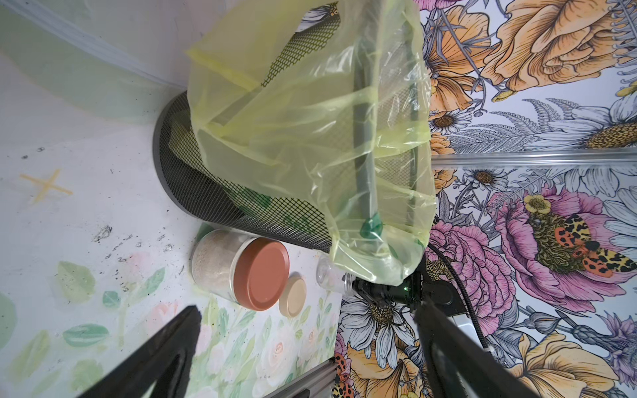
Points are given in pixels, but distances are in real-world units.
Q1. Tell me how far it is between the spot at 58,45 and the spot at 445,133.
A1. 84.0 cm

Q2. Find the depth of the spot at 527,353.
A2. 60.1 cm

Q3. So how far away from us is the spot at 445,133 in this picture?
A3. 71.9 cm

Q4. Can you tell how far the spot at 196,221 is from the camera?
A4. 31.5 cm

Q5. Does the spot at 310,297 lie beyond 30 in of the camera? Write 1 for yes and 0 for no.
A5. 0

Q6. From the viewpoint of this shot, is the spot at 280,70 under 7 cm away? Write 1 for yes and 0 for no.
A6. 0

